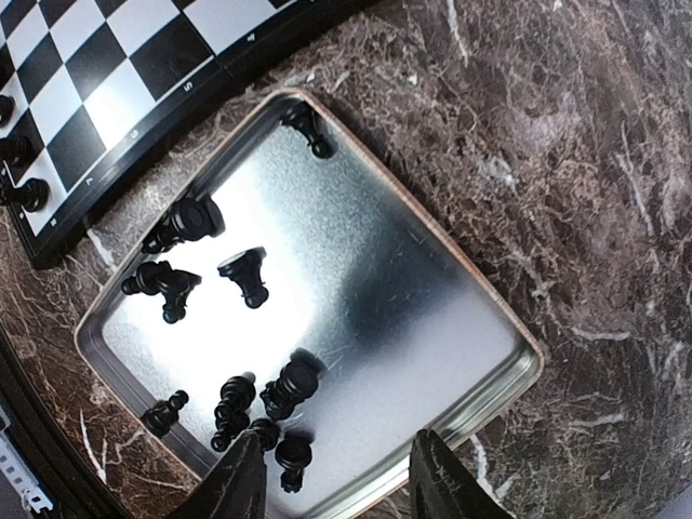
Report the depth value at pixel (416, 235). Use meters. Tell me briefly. The z-distance from the camera to pixel (416, 235) is 0.153 m.
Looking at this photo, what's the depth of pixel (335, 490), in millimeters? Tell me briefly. In this image, the depth of pixel (335, 490) is roughly 171 mm.
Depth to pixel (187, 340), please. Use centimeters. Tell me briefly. Pixel (187, 340) is at a depth of 16.6 cm.
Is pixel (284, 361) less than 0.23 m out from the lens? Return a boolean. true
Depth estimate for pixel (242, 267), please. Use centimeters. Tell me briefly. Seen from the camera, pixel (242, 267) lies at a depth of 14.8 cm.
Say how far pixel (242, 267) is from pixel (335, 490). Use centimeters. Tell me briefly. Between pixel (242, 267) and pixel (335, 490), the distance is 12.7 cm.
